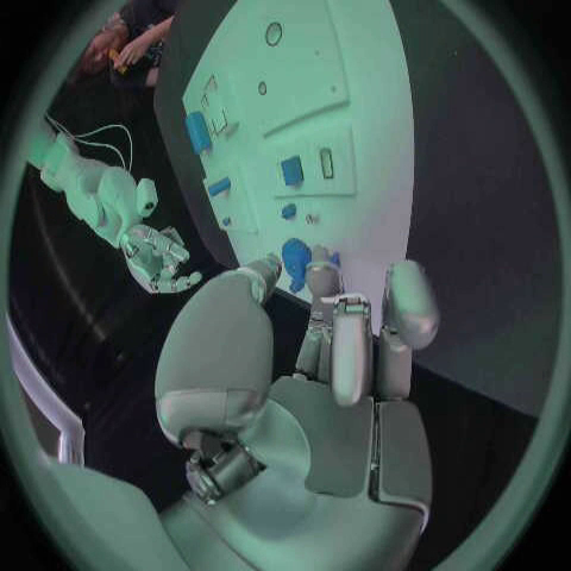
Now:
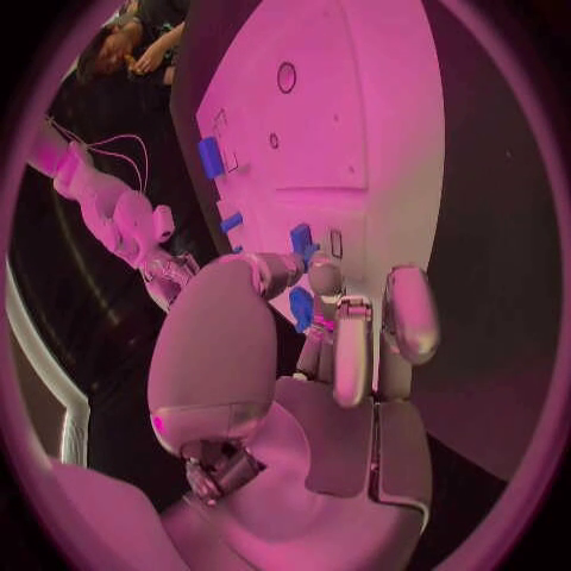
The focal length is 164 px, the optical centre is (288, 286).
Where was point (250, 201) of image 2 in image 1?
[238, 160]
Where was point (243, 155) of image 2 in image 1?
[231, 114]
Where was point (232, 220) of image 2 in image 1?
[220, 185]
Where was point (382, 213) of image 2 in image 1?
[365, 118]
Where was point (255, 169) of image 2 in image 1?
[243, 124]
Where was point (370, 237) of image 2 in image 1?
[358, 144]
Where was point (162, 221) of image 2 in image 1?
[145, 193]
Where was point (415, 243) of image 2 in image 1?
[399, 136]
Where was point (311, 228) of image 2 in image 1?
[301, 159]
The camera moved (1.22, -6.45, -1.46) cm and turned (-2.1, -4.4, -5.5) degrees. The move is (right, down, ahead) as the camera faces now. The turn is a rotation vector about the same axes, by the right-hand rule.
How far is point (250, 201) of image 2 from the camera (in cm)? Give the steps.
In image 1: (238, 160)
Lens distortion: too large to triangulate
Depth ≈ 22.4 cm
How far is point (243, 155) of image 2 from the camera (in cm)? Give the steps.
In image 1: (231, 114)
Lens distortion: too large to triangulate
Depth ≈ 18.2 cm
